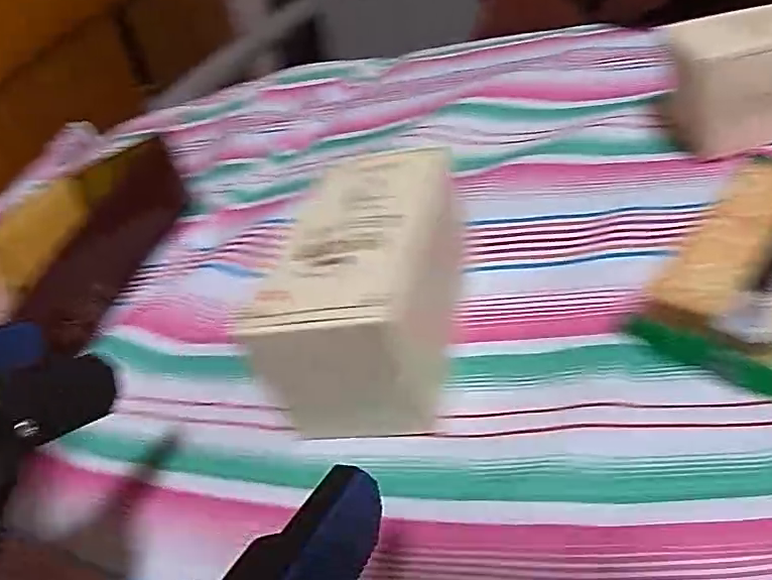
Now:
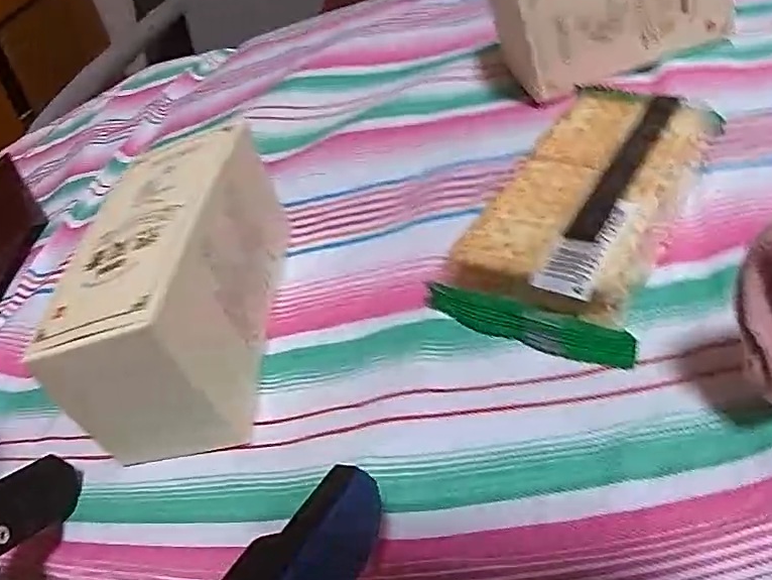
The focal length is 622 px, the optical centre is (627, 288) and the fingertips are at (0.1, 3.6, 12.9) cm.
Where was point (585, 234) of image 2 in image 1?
[758, 287]
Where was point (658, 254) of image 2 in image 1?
out of view
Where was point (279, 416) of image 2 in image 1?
[471, 411]
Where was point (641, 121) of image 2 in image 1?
out of view
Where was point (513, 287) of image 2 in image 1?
[700, 326]
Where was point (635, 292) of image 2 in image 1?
out of view
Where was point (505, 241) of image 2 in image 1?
[694, 286]
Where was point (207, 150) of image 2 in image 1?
[414, 168]
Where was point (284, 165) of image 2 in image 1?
[464, 185]
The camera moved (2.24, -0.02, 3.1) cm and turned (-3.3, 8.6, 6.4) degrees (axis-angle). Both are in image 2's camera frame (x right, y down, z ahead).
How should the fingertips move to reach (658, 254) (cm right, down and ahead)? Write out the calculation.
In image 1: out of view, so can't triangulate
Depth by eye: about 17.1 cm
Right of the camera = (x - centre x) * depth / focal length = (658 - 627) * 17.1 / 622 = 0.9 cm
Down from the camera = (y - centre y) * depth / focal length = (254 - 288) * 17.1 / 622 = -0.9 cm
Offset = (right, down, depth) - fingertips = (0.9, -0.9, 17.1) - (0.1, 3.6, 12.9) = (0.8, -4.5, 4.2) cm
Between the fingers? no
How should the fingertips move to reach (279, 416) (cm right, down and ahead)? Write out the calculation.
In image 1: (471, 411)
Lens distortion: too large to triangulate
Depth by eye: about 14.3 cm
Right of the camera: about -9.2 cm
Down from the camera: about 3.4 cm
Offset = (right, down, depth) - fingertips = (-9.2, 3.4, 14.3) - (0.1, 3.6, 12.9) = (-9.3, -0.2, 1.4) cm
Between the fingers? no
